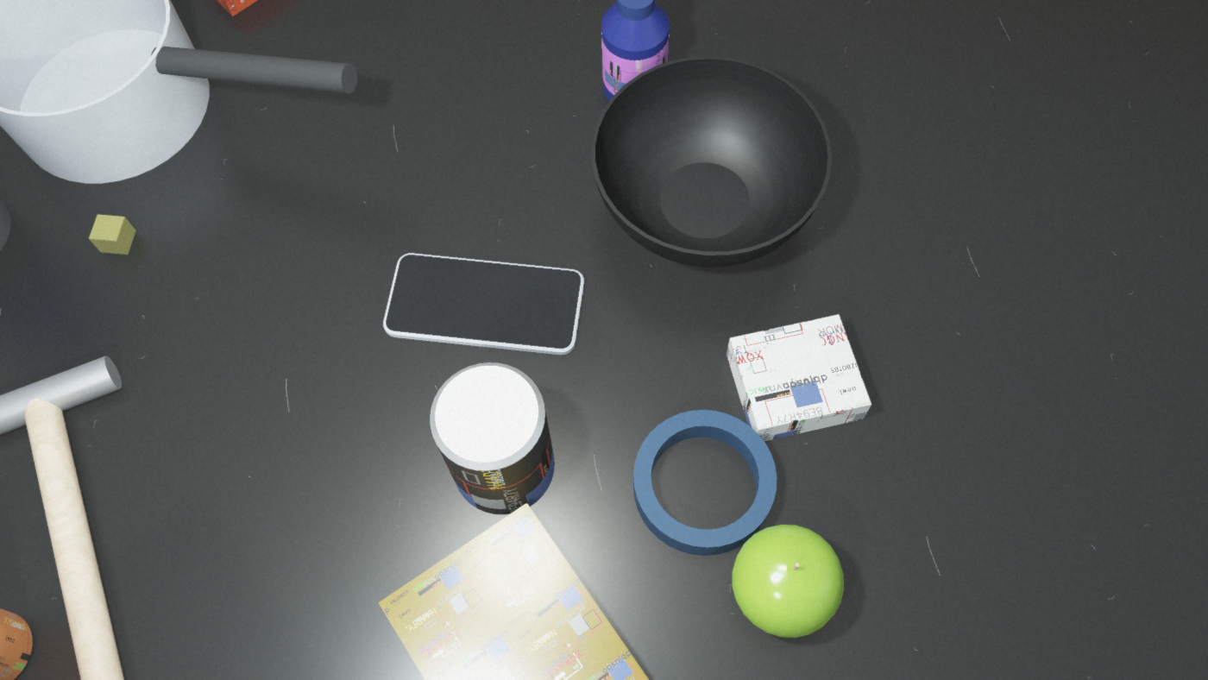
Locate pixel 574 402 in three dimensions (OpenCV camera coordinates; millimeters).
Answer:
(-22, 47, 796)

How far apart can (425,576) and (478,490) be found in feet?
0.23

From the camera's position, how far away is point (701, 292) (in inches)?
32.83

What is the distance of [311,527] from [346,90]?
1.054 feet

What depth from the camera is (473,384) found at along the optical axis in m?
0.69

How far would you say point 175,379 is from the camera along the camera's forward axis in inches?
31.91

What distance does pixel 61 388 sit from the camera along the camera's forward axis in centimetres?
78.1

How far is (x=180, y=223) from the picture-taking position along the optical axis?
0.87m

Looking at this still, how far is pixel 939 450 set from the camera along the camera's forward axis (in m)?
0.78

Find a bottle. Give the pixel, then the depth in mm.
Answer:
(632,41), 835 mm

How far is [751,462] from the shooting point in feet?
2.50

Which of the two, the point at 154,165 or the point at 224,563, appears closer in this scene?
the point at 224,563

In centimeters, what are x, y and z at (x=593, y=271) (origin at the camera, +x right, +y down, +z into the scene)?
(-0.9, -5.5, 84.4)

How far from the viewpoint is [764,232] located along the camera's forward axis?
0.84m

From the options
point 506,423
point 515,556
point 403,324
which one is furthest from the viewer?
point 403,324

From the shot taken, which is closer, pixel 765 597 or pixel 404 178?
pixel 765 597

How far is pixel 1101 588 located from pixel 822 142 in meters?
0.38

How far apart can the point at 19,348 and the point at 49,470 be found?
0.13m
